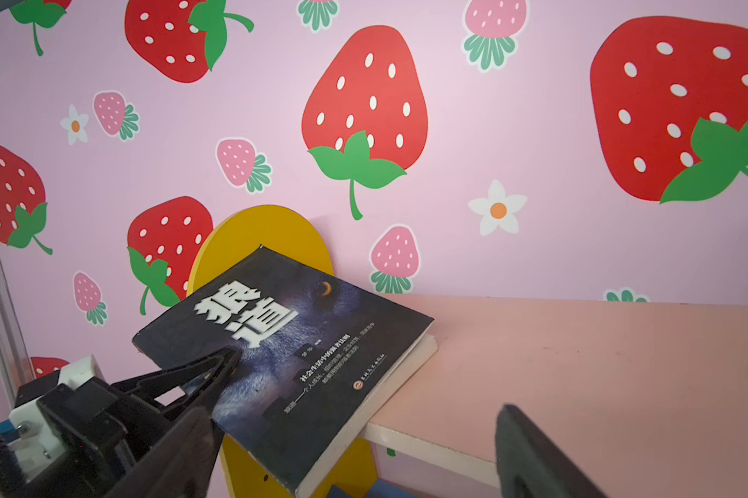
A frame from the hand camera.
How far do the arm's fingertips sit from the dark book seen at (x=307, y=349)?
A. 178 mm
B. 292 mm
A
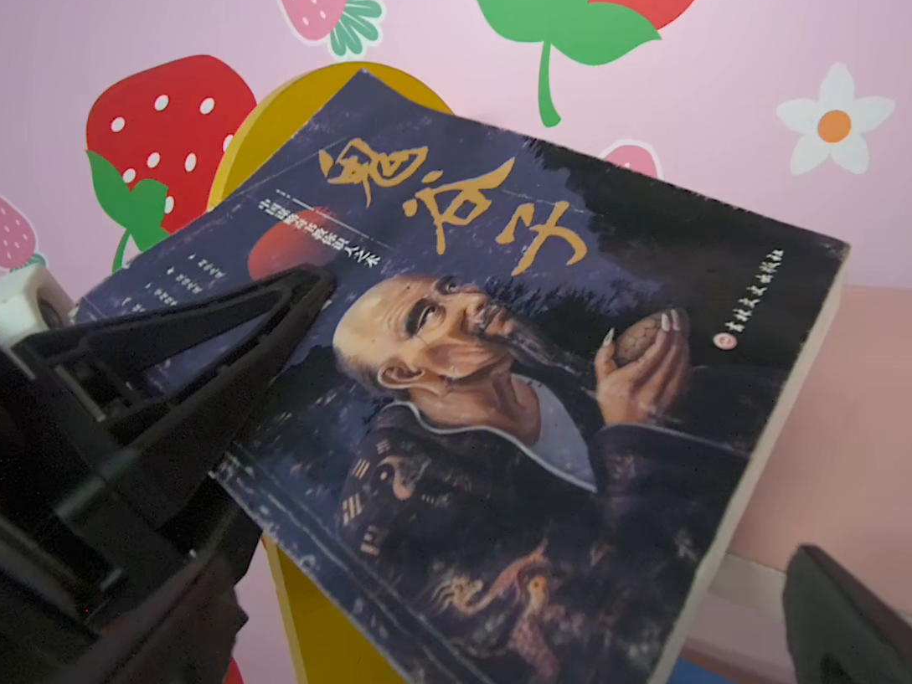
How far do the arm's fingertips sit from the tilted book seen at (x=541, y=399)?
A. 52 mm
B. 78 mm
A
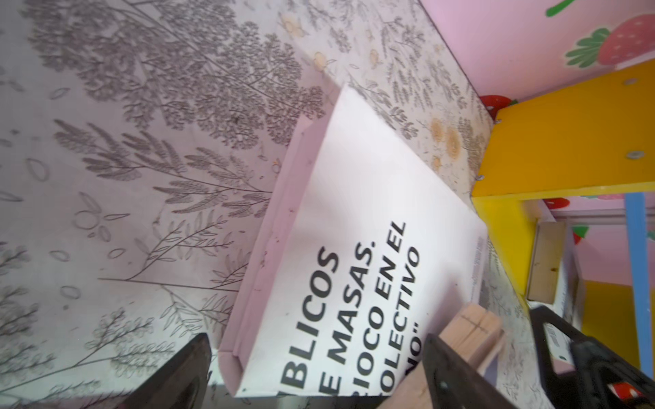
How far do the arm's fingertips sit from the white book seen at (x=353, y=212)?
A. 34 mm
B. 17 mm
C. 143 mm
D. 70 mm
D
